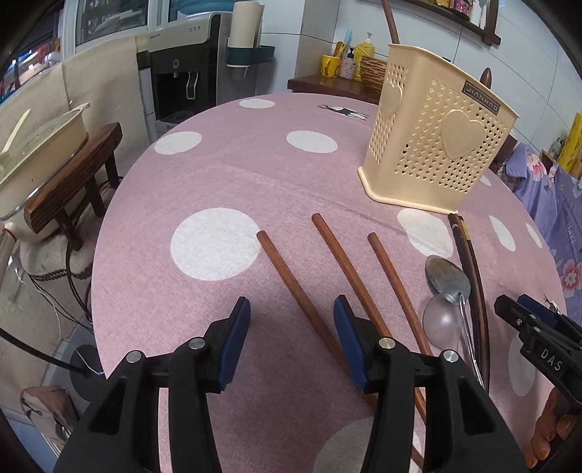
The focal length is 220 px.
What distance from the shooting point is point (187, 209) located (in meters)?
0.176

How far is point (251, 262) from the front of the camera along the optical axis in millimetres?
151

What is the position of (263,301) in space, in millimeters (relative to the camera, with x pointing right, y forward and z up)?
(-17, 134, -35)

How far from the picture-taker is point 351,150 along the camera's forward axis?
0.275 m

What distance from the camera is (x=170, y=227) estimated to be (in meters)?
0.161

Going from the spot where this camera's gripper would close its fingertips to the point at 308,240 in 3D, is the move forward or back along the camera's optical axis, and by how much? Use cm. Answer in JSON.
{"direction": "forward", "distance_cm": 3.8}

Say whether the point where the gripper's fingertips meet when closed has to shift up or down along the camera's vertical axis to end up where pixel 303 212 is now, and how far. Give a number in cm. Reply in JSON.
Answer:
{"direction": "up", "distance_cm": 6.1}

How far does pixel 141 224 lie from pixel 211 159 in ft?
0.360

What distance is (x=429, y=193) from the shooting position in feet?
0.651

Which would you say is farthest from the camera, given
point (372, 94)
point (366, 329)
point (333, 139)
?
point (372, 94)

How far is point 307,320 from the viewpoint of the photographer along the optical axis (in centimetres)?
12.9

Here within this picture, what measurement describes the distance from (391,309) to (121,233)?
223 millimetres

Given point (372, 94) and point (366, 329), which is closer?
point (366, 329)

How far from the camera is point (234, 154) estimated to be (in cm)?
23.6

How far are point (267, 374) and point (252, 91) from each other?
3.045ft

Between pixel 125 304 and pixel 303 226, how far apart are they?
0.480 feet

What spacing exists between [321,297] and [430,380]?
8.9cm

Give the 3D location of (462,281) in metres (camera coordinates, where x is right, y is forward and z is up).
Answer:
(0.139, 0.141, -0.030)

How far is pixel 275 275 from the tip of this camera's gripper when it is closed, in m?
0.024

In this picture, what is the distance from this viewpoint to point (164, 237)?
15.5 cm

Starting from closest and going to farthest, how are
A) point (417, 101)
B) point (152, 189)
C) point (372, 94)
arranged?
point (417, 101)
point (152, 189)
point (372, 94)

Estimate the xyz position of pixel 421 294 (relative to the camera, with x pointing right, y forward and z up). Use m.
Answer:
(0.099, 0.147, -0.038)

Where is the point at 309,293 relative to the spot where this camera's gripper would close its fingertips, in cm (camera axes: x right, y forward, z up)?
(1.1, 1.0, 0.3)

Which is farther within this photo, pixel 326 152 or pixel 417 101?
pixel 326 152

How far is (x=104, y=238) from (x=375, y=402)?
239 mm

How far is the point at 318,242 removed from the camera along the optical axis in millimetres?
167
